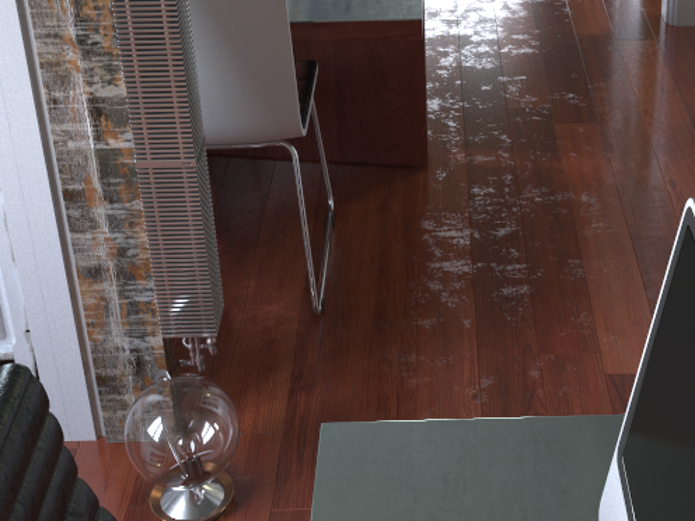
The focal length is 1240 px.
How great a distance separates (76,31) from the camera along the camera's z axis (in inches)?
88.4

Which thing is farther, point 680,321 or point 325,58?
point 325,58

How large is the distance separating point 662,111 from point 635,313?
1105mm

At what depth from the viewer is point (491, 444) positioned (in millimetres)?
1611

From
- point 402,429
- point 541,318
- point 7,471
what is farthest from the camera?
point 541,318

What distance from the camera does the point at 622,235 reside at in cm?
332

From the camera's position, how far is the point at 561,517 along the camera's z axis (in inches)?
59.1

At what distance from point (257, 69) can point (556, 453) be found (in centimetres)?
138

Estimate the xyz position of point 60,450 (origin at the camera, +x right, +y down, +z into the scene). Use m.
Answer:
(-0.30, 0.20, 1.40)

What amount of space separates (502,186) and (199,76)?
1.16 metres

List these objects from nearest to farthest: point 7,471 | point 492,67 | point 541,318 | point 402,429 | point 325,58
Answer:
1. point 7,471
2. point 402,429
3. point 541,318
4. point 325,58
5. point 492,67

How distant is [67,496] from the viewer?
55.1 inches

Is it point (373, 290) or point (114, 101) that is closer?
point (114, 101)

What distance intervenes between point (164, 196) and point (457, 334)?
2.98ft

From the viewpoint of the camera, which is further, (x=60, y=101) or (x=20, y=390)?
(x=60, y=101)

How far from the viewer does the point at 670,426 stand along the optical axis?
3.79ft

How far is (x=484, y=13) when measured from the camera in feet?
15.3

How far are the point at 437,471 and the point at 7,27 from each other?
1.20 meters

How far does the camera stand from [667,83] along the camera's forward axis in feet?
13.4

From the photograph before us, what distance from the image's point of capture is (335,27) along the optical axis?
300 centimetres

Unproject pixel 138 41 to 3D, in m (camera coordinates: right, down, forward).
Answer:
(-0.37, -0.39, 2.22)

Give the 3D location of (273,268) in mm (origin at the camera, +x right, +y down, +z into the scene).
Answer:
(-189, 17, 3296)

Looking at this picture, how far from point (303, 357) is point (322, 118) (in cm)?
94
